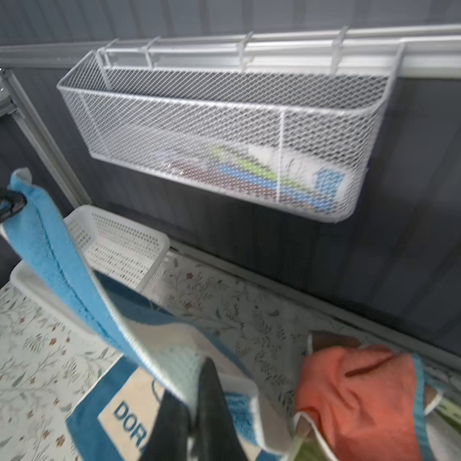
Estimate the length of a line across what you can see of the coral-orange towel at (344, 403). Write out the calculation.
Real size ≈ 17.1 cm
Endpoints: (295, 403), (423, 403)
Apparent size = 423 - 295 = 128 px
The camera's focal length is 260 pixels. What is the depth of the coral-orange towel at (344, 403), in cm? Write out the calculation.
Distance = focal length * real size / apparent size = 260 * 17.1 / 128 = 34.7 cm
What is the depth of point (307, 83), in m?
0.28
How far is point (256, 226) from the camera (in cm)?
53.1
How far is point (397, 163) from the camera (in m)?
0.31
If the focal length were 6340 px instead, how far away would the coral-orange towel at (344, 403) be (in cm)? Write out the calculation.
Distance = focal length * real size / apparent size = 6340 * 17.1 / 128 = 847.0 cm
